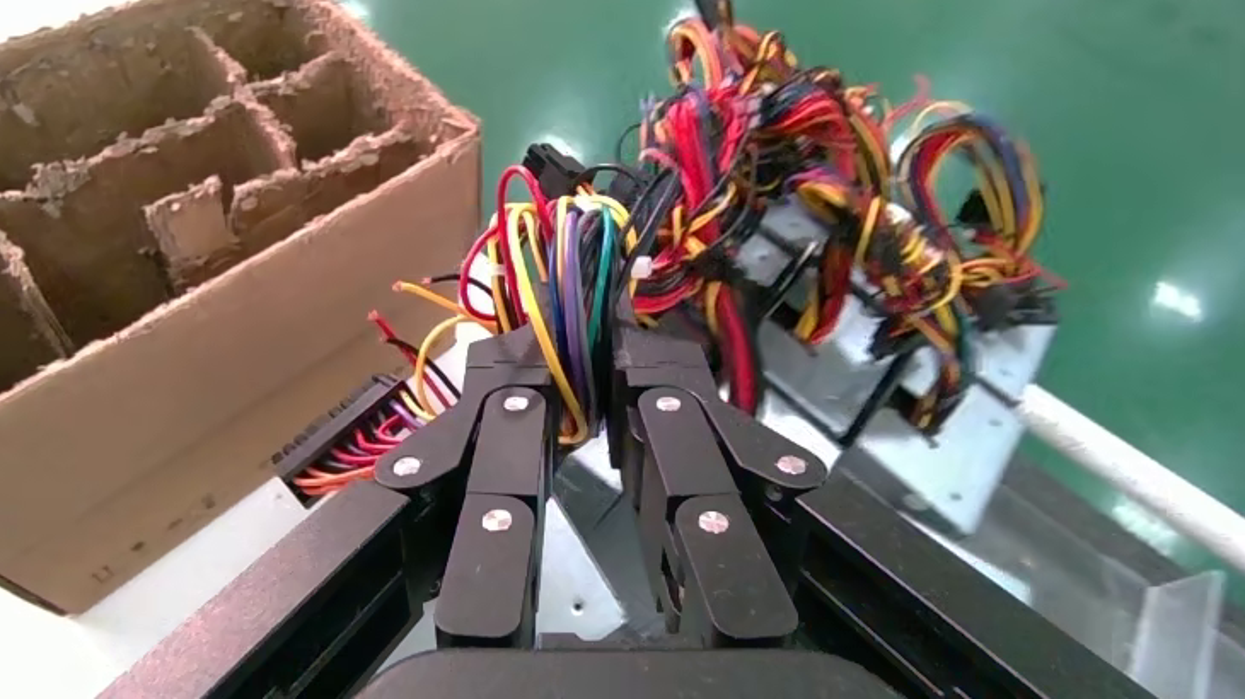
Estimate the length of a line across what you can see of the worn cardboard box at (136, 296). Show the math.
True size ~ 36.7 cm
Opposite edges: (50, 31), (209, 519)
Apparent size = sqrt((209 - 50)**2 + (519 - 31)**2) = 513 px
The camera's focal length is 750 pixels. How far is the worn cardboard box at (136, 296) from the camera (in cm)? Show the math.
Distance = focal length * true size / apparent size = 750 * 36.7 / 513 = 53.7 cm
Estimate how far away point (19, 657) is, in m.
0.51
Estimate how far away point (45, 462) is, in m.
0.40
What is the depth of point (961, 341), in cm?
33.2
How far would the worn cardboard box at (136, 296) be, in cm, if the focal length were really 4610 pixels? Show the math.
Distance = focal length * true size / apparent size = 4610 * 36.7 / 513 = 329.8 cm
